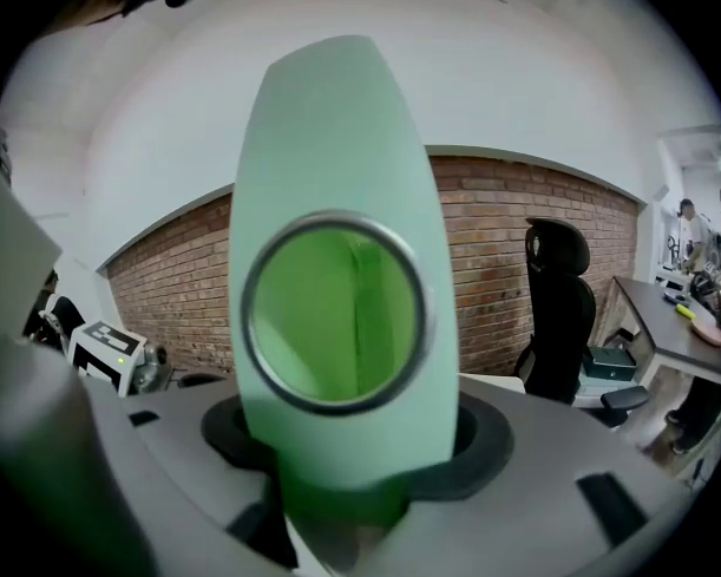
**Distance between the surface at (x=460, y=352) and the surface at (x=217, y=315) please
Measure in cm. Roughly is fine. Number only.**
136

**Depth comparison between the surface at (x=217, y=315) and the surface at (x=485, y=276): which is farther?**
surface at (x=217, y=315)

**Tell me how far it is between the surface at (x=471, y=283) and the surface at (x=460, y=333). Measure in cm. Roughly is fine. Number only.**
26

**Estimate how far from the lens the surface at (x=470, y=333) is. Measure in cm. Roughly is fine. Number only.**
82

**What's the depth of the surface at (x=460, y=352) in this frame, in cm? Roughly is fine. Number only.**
86

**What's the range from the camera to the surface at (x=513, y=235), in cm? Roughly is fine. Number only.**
68

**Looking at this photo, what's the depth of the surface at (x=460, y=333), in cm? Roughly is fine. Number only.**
82

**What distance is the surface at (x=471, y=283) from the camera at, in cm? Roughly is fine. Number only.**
75

